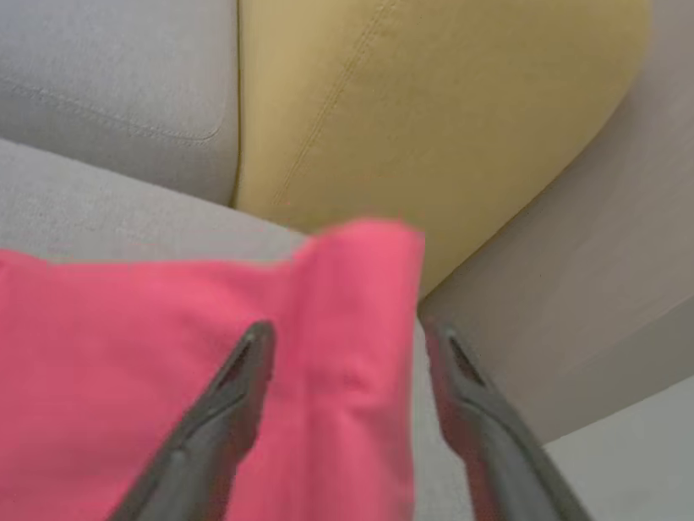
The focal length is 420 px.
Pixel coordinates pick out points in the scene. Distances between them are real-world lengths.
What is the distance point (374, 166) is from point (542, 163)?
183mm

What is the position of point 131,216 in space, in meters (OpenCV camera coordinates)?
(-0.153, -0.031, 0.298)

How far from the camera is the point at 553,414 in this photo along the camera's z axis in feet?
1.590

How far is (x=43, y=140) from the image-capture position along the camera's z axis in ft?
1.239

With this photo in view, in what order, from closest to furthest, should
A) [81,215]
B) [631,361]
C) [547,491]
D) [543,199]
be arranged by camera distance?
[547,491] < [81,215] < [631,361] < [543,199]

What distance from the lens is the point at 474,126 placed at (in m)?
0.403

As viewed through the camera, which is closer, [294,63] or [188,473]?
[188,473]

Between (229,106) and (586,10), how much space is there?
384 mm

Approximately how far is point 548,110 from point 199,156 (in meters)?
0.353

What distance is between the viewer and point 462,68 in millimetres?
361

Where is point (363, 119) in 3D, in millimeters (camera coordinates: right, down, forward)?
(14, -125, 386)

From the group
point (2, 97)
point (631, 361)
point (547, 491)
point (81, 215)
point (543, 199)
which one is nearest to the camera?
point (547, 491)

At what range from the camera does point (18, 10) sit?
400mm

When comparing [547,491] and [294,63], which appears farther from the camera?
[294,63]

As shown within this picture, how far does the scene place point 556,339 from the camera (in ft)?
1.507

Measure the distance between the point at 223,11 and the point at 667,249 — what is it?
2.299 feet

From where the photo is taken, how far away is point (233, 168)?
0.501 metres

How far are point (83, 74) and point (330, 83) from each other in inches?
9.27

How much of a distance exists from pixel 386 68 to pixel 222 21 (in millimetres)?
435

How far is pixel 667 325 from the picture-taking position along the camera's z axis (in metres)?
0.385

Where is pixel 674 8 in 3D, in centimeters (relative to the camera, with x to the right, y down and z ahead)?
(33.0, -25.5, 43.0)

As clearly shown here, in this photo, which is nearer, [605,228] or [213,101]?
[605,228]

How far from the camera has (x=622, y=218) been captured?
1.409 feet
